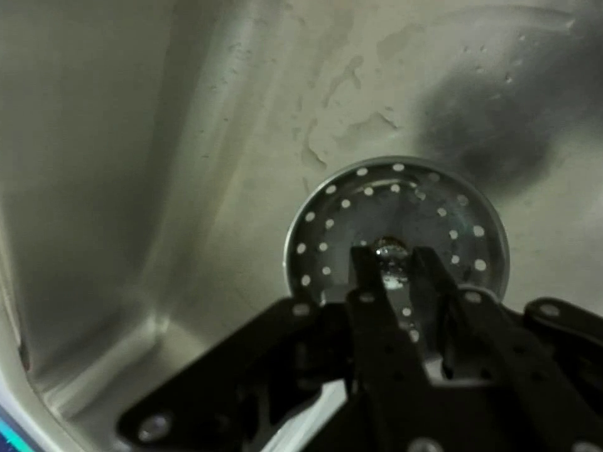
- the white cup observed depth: white cup not visible
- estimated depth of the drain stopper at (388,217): 17.4 centimeters
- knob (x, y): (393,259)
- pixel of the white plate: not in view
